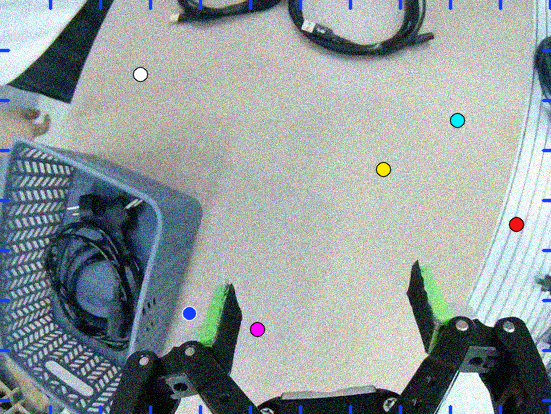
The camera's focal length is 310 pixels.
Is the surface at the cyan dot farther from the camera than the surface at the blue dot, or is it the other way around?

the surface at the blue dot

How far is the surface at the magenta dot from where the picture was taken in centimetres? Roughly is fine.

36 centimeters

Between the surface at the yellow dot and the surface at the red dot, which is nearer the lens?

the surface at the yellow dot

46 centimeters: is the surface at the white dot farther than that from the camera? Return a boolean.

false

